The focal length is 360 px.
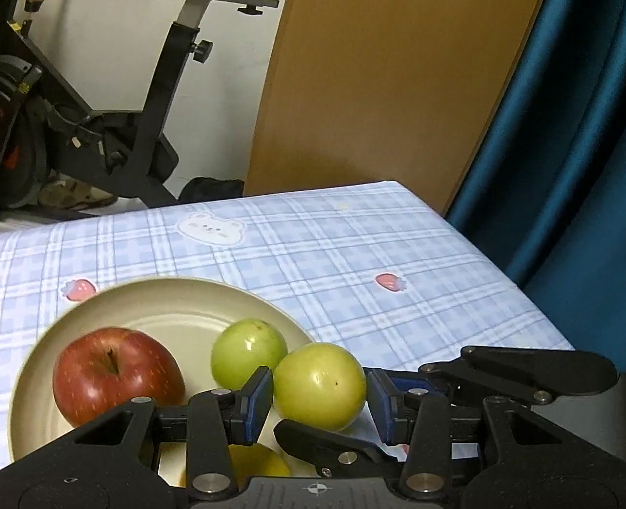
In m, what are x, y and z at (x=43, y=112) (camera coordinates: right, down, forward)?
(-0.724, -0.405, 0.726)

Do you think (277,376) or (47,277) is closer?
(277,376)

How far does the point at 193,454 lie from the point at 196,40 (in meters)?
1.11

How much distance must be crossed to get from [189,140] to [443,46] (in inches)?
35.45

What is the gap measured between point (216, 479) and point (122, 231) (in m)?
0.30

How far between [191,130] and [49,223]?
556mm

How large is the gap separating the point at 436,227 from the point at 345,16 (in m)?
0.29

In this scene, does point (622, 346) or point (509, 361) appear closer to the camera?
point (509, 361)

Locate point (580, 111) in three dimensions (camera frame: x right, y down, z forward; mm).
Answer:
(358, -205, 364)

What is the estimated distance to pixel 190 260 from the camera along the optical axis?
0.29 m

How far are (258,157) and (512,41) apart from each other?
0.40 m

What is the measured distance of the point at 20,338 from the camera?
0.19m

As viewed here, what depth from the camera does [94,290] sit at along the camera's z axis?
0.795 feet

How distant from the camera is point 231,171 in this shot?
1171 mm

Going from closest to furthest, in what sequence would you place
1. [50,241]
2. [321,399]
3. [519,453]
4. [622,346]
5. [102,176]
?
[519,453] → [321,399] → [50,241] → [622,346] → [102,176]

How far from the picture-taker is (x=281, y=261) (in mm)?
318

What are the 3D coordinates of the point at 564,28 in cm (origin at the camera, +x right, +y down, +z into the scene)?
(34.0, -32.3, 33.6)

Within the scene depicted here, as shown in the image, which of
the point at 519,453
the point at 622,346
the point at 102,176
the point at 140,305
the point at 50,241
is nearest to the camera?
the point at 519,453

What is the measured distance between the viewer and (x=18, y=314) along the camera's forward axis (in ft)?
0.67

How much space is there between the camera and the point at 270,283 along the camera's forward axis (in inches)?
11.51

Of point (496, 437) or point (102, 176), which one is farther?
point (102, 176)

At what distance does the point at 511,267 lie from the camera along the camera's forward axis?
0.49 metres

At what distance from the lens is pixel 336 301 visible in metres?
0.29
